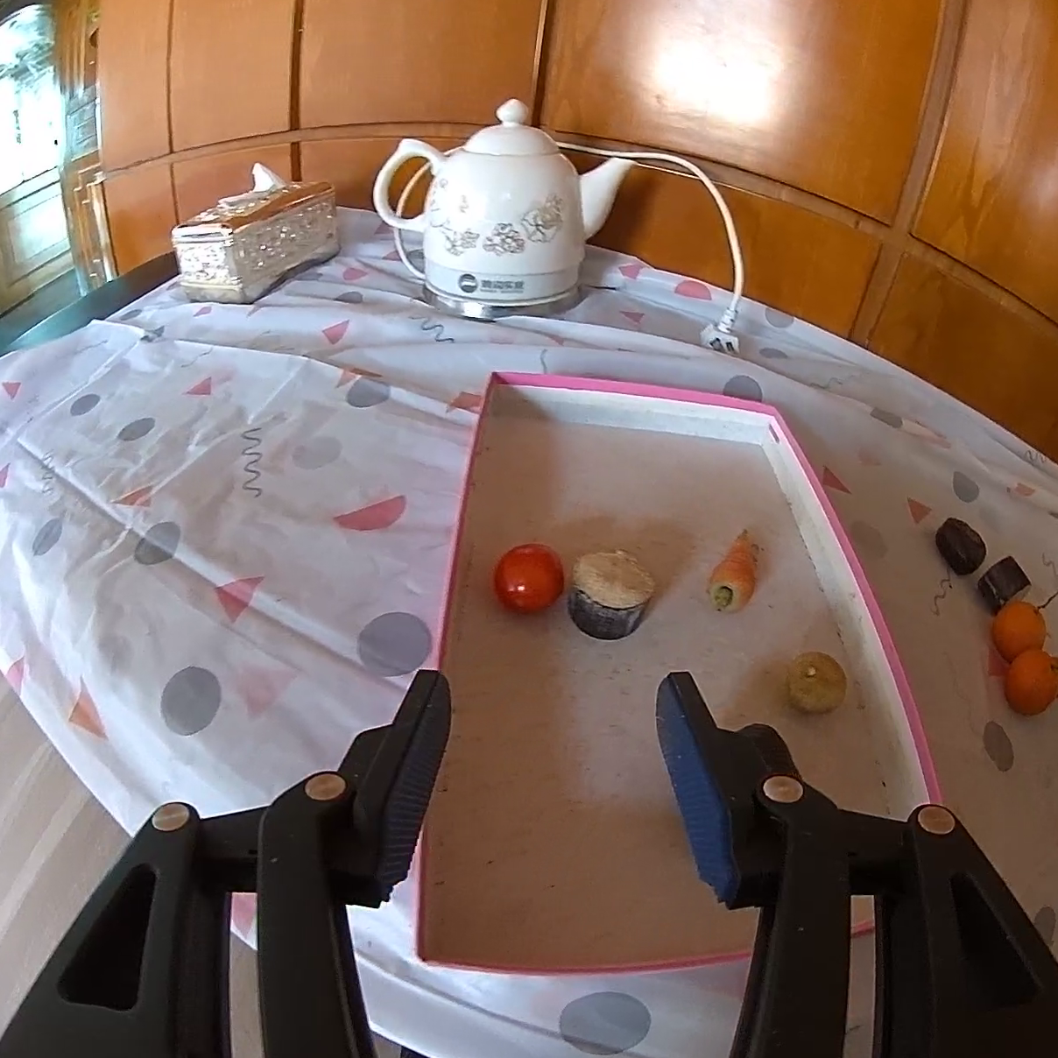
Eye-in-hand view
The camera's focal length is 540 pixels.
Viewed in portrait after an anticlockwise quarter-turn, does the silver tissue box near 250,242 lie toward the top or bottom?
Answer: bottom
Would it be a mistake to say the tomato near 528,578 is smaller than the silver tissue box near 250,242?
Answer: no
